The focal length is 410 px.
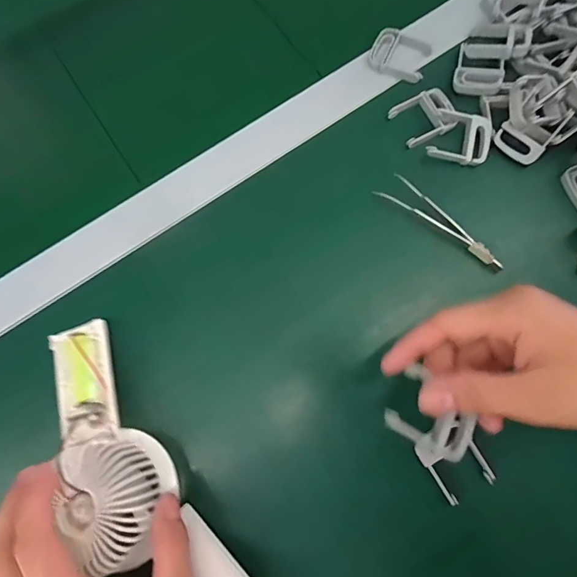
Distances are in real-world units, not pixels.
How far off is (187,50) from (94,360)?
643mm

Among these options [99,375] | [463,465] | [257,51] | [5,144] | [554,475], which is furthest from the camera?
[257,51]

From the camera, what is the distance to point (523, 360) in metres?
0.209

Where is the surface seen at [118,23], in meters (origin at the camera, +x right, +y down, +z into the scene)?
(-0.283, -0.447, 0.706)

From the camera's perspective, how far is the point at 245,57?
0.735 m

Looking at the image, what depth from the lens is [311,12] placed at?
2.153ft

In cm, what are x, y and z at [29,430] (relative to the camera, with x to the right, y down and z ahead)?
(-22.4, 12.3, 36.4)

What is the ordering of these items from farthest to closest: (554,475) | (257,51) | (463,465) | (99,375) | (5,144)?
1. (257,51)
2. (5,144)
3. (463,465)
4. (554,475)
5. (99,375)

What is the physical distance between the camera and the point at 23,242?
0.644m

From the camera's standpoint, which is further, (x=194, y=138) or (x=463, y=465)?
(x=194, y=138)

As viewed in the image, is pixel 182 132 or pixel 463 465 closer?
pixel 463 465

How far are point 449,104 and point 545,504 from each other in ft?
1.228

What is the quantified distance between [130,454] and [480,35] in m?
0.434

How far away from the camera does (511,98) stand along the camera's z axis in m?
0.312

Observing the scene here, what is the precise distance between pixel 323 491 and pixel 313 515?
0.081 feet

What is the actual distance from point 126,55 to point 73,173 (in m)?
0.225

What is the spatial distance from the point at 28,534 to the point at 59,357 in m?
0.117

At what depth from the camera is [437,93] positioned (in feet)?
1.102

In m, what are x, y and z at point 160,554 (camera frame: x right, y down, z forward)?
(-0.076, 0.159, 0.246)

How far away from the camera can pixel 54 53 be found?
2.239 feet

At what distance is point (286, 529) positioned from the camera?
39.5cm

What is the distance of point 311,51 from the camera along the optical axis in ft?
2.274

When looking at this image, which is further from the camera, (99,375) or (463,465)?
(463,465)
